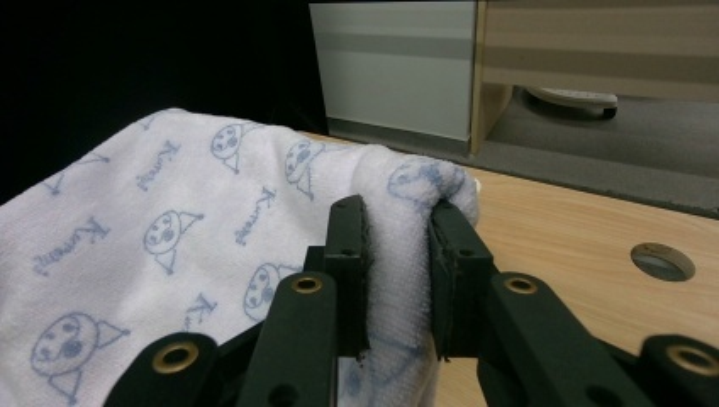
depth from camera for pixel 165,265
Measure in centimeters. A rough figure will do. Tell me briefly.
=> From the lens, pixel 165,265 is about 14 cm away.
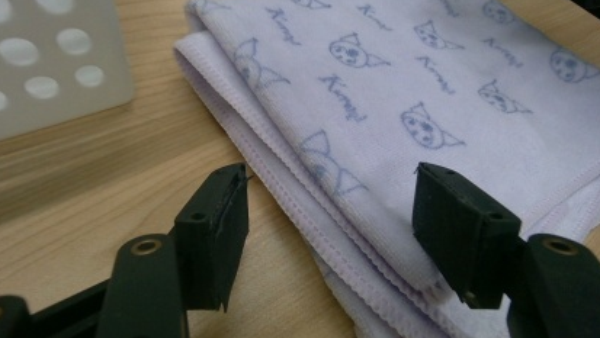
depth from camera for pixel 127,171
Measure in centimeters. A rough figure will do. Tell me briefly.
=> From the lens, pixel 127,171 is about 12 cm away.
